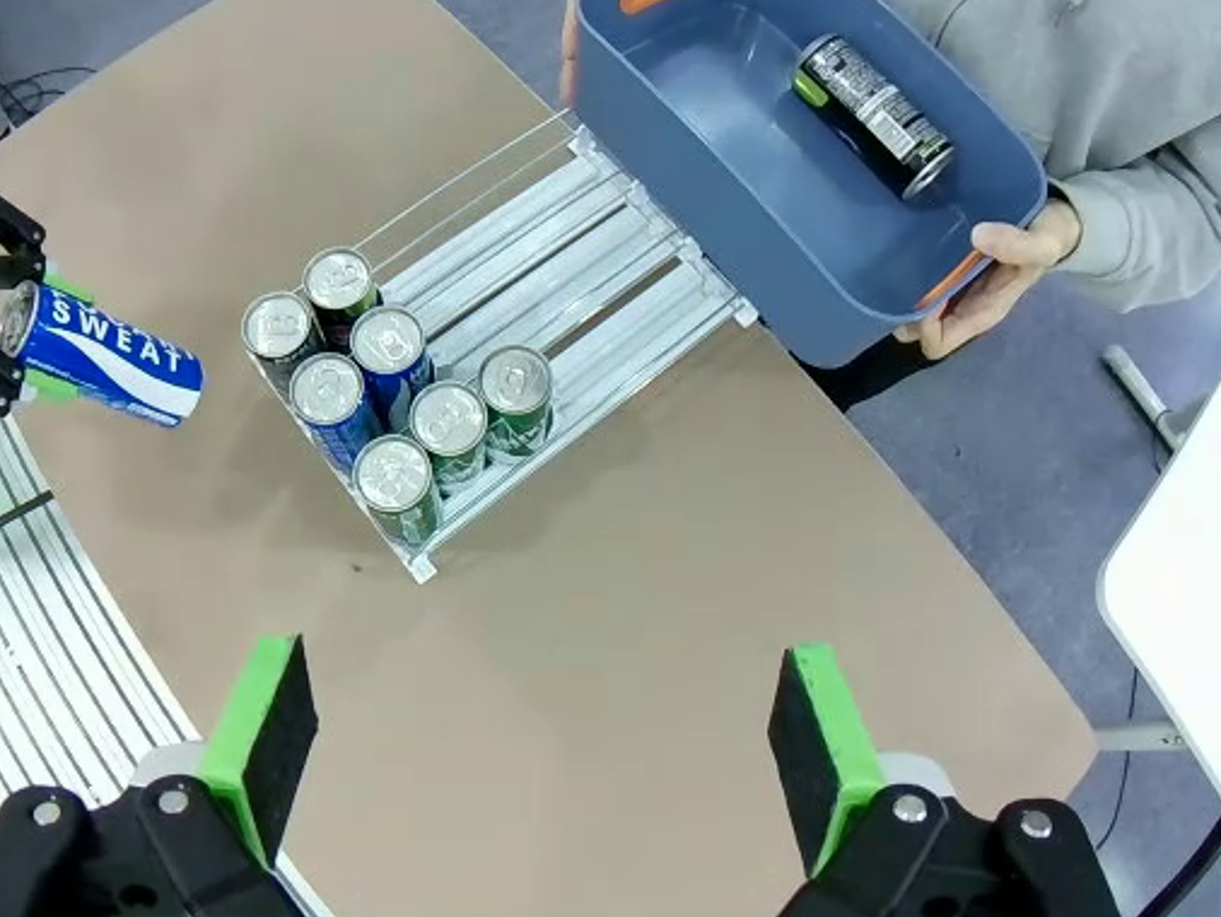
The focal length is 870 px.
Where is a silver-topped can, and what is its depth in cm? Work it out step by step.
Pixel: (445, 411)
Opposite edges: (426, 446), (486, 416)
Size in pixels = √((486 − 426)² + (446 − 416)²) = 67 px
Physical size ≈ 4.5 cm
Distance = focal length × physical size / size in pixels = 870 × 4.5 / 67 = 58.4 cm
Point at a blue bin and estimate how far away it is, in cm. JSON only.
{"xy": [691, 42], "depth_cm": 61.0}
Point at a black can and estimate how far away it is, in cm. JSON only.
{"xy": [862, 107], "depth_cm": 53.8}
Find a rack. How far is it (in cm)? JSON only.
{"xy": [558, 259], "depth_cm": 76.8}
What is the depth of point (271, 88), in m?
0.83
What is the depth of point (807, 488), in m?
0.71
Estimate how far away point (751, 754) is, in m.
0.65
